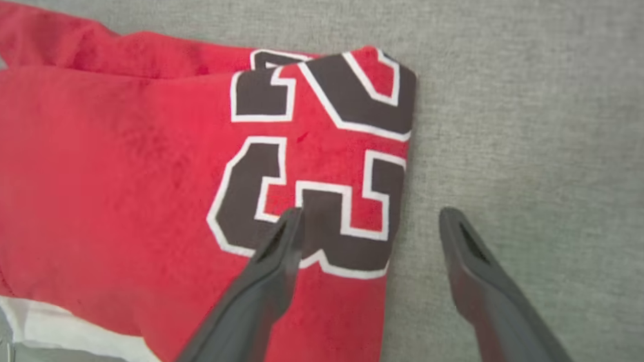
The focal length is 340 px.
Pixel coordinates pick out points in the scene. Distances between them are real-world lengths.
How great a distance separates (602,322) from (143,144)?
19.1cm

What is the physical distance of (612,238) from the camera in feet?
0.36

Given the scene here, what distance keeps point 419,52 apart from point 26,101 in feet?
0.57

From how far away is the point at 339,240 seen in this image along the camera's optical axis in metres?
0.11

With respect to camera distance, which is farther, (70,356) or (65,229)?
(70,356)

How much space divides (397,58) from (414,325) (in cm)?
11.2

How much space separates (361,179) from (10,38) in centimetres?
18.4

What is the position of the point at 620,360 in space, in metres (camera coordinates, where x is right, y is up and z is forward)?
(0.108, -0.065, 0.104)

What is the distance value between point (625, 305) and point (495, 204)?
58 millimetres

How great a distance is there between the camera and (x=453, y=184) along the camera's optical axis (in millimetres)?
130

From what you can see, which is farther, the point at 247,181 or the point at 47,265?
the point at 47,265

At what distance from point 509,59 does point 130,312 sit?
0.621 feet

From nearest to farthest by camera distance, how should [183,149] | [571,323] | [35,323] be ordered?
[571,323], [183,149], [35,323]

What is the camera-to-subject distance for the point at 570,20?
123 millimetres

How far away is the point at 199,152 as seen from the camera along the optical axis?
144 millimetres

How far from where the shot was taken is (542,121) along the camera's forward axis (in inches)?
4.76

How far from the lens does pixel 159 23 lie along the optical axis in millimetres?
194

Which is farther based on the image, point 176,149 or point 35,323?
point 35,323

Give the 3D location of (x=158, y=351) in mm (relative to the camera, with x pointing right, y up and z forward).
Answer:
(-69, -72, 147)

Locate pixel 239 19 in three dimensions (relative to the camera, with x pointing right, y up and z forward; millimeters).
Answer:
(-40, 79, 176)

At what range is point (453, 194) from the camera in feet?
0.42

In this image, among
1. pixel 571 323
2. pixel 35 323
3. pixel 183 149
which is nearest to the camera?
pixel 571 323

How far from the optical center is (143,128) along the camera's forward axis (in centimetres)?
15.0
